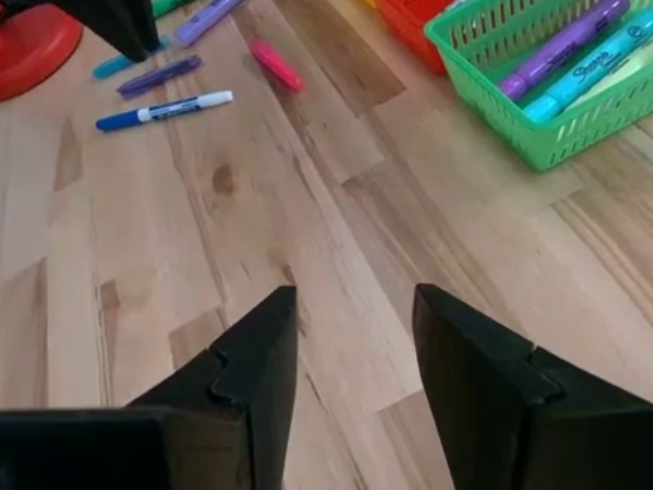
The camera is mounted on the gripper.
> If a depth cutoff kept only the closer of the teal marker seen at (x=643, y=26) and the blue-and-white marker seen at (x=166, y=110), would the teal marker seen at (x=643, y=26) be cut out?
No
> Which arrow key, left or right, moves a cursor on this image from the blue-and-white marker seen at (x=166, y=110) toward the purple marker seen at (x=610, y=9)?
Right
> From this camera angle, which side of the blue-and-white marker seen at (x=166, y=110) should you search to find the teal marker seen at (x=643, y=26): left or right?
Right
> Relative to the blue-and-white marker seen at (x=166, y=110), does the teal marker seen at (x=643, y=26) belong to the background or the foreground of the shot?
The foreground
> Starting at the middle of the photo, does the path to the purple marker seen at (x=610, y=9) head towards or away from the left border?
Away from
